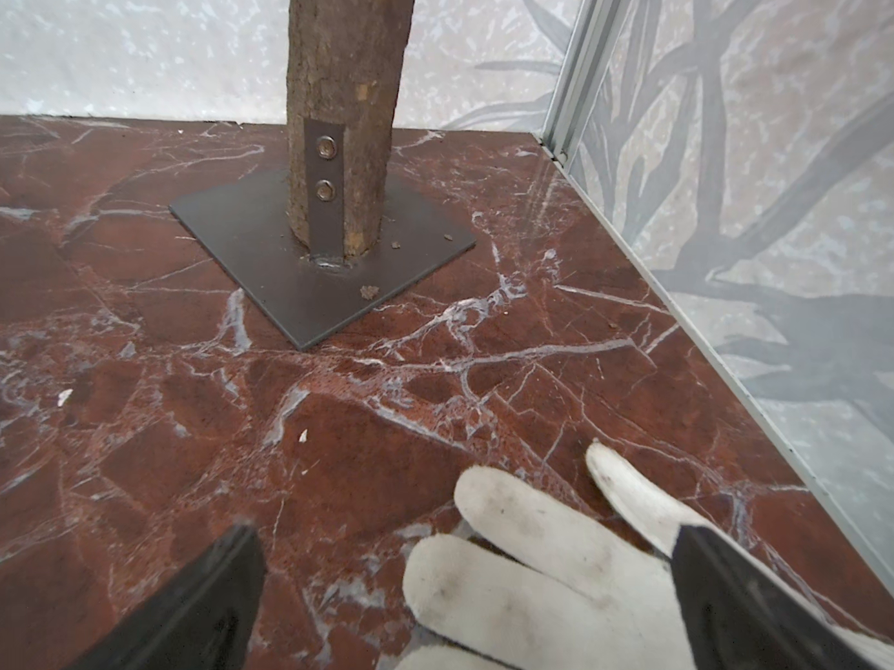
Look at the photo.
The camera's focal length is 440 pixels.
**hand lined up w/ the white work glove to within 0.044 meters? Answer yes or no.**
no

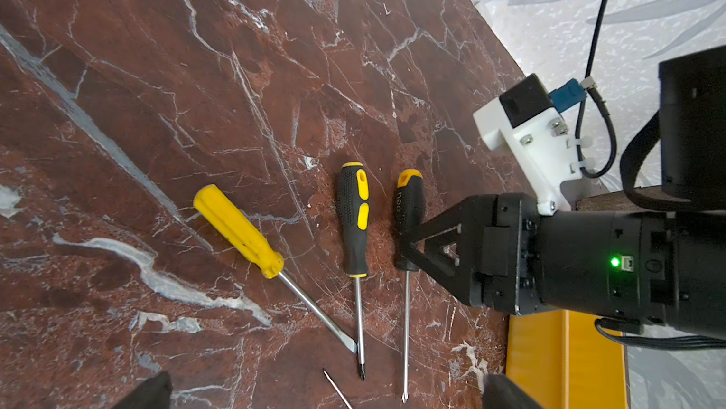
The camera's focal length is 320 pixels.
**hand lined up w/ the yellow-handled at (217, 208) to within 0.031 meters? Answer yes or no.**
no

